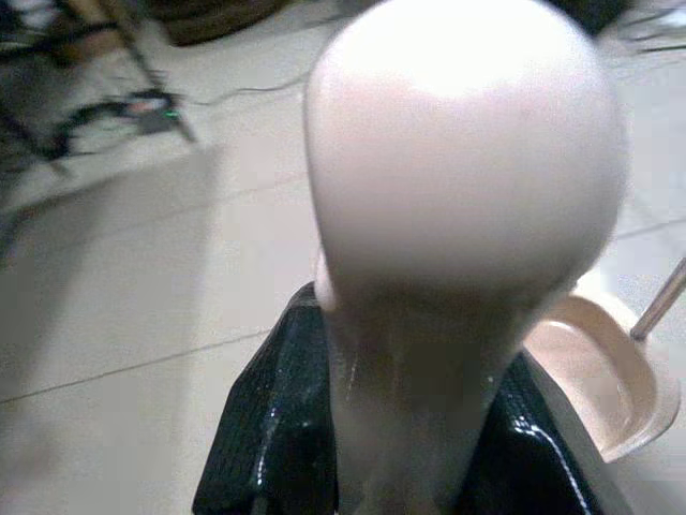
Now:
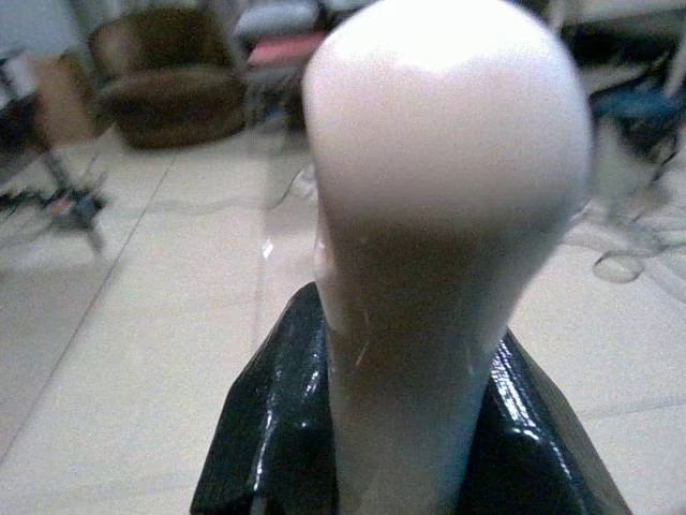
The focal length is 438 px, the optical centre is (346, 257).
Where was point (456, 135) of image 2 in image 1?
moved
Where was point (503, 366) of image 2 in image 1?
on the gripper
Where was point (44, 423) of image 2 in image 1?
[212, 281]
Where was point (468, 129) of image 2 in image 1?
moved
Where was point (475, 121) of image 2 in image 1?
moved
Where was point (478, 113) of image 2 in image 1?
moved
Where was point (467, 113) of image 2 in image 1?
moved
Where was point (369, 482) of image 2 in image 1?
on the gripper
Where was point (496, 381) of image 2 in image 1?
on the gripper
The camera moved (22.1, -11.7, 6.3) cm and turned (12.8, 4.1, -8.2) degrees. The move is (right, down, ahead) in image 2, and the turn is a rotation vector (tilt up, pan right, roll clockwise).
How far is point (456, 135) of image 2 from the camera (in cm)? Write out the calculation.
In image 1: it moved, so can't triangulate
Depth ≈ 5.2 cm
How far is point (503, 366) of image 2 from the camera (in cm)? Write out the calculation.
In image 1: it moves with the camera, so can't triangulate
Depth ≈ 6.3 cm
